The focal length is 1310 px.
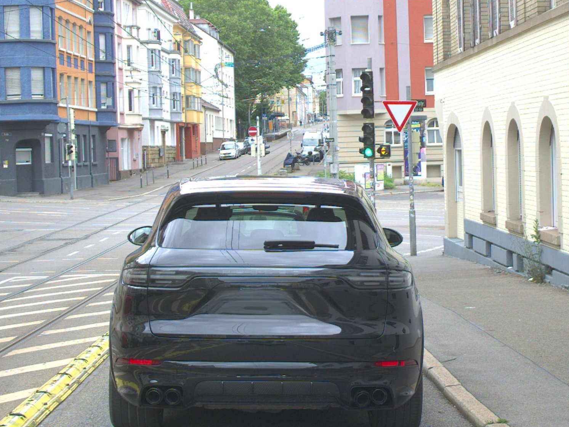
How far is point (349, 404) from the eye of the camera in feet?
24.4

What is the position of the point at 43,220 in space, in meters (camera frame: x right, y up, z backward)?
(-9.25, -0.28, -50.07)

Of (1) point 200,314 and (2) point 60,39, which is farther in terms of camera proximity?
(2) point 60,39

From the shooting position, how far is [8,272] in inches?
1073

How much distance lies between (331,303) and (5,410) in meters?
3.08

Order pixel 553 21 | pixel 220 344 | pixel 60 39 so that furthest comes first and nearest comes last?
pixel 60 39, pixel 553 21, pixel 220 344

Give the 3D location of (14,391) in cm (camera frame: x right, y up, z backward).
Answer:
(-212, -139, -1026)

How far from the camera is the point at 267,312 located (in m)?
7.41

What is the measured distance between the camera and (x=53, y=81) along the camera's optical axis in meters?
71.8

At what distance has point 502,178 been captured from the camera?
25442mm

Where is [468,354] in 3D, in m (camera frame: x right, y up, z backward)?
(1.71, -1.30, -12.15)

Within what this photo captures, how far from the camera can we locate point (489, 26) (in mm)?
25338

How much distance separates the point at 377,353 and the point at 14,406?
134 inches

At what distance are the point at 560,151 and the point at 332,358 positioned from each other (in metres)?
13.5

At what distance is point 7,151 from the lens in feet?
238

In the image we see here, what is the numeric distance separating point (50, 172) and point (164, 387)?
6718 cm

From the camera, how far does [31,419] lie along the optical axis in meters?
8.46

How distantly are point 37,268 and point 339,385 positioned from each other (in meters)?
21.0

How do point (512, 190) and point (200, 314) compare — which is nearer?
point (200, 314)

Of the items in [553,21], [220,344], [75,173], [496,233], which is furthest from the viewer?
[75,173]

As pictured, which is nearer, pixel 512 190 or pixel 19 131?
pixel 512 190

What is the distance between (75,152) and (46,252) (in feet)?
152

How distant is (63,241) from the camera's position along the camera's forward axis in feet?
126
